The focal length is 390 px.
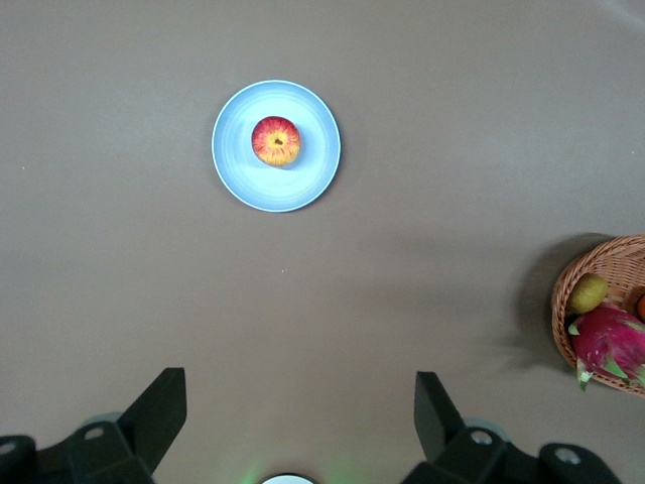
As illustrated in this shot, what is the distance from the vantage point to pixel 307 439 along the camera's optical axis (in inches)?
28.13

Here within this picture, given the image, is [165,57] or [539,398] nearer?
[165,57]

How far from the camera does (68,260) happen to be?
2.153ft

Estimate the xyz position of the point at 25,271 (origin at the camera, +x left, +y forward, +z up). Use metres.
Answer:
(0.511, 0.659, -0.043)

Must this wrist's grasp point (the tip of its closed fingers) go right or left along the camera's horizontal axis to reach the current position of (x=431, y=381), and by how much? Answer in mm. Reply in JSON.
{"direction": "right", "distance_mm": 48}

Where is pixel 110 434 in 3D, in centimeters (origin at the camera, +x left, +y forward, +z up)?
(5.8, 10.4, -5.1)

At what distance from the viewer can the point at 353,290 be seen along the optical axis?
667 millimetres

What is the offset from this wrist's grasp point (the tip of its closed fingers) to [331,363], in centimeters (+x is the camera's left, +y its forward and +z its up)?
(-2.0, 52.5, -14.4)

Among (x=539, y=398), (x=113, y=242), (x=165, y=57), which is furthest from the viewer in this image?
(x=539, y=398)

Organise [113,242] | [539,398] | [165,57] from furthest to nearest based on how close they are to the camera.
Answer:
1. [539,398]
2. [113,242]
3. [165,57]

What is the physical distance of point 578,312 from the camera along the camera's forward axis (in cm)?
61.1

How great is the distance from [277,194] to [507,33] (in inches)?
17.12

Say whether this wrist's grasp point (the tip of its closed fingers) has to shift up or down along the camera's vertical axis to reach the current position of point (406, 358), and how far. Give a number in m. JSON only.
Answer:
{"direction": "down", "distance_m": 0.136}

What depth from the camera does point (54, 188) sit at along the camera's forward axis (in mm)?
635

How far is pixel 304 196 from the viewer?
622 mm

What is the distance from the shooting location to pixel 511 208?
0.645 meters

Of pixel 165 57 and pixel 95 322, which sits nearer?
pixel 165 57

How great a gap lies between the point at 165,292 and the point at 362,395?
0.390 meters

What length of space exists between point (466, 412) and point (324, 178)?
49.3 cm

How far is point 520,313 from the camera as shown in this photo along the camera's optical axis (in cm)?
67.6

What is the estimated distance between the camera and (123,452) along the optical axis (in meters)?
0.095

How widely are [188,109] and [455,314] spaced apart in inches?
21.88

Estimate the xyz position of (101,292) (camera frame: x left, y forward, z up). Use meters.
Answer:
(0.385, 0.666, -0.080)

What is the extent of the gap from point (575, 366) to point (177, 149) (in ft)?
2.413

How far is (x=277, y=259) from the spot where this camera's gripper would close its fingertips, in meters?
0.500

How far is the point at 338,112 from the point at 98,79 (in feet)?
1.245
